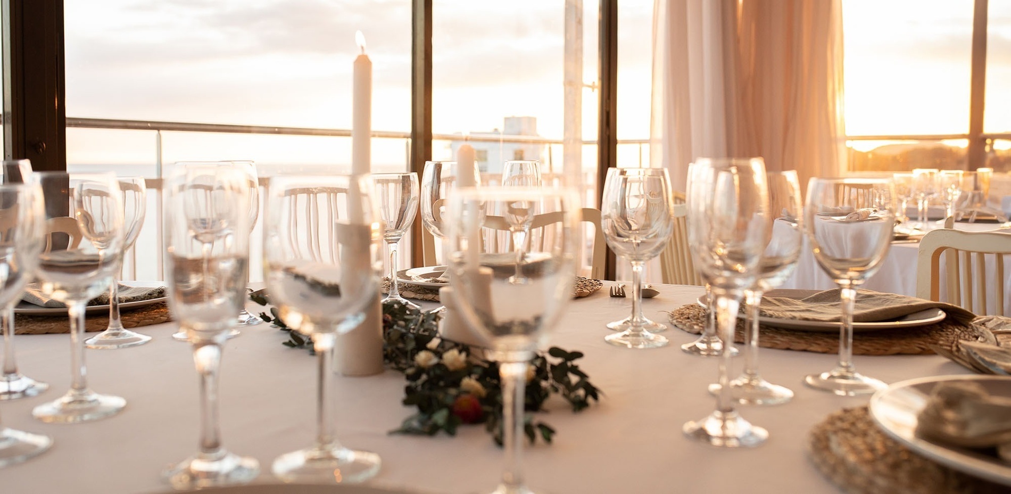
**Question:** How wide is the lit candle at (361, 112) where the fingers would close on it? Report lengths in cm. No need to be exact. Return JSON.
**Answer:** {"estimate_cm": 2}

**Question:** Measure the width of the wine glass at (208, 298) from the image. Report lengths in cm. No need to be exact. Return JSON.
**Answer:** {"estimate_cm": 6}

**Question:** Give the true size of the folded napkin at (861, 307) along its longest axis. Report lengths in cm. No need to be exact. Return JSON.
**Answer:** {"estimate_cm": 25}

